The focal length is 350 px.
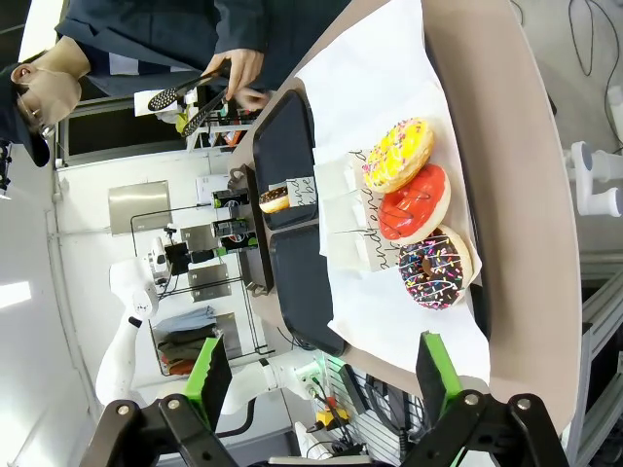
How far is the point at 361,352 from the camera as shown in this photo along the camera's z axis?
1.951ft

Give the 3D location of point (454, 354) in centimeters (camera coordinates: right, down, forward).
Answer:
(15.8, 12.7, 35.8)

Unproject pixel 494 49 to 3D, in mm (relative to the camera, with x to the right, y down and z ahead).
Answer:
(172, -181, 267)

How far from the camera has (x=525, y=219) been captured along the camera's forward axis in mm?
280

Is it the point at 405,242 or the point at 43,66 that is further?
the point at 43,66

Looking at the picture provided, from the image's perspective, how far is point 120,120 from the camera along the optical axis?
3856 mm

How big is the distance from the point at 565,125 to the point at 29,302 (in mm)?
4320

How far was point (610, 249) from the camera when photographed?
0.882 m

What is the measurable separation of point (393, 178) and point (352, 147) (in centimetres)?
16.1

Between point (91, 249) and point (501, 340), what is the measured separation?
4.540 m

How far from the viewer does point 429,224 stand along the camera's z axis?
32.5 cm

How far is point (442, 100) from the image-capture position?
1.043 feet

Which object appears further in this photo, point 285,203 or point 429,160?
point 285,203

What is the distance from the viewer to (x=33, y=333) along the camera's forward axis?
2.706 metres

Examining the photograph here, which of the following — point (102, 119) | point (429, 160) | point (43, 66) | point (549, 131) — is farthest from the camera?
point (102, 119)

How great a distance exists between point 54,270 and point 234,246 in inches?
144.52

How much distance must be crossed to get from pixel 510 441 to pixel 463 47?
34.9 centimetres

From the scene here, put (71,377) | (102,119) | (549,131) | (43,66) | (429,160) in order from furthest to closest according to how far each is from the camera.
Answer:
(102,119) → (71,377) → (43,66) → (429,160) → (549,131)

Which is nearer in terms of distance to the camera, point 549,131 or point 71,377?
point 549,131

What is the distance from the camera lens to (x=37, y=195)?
124.22 inches

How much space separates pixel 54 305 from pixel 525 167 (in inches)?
174.30

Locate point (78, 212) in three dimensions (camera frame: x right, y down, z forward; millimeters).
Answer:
(-2904, -346, 3703)

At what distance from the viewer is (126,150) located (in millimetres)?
3926
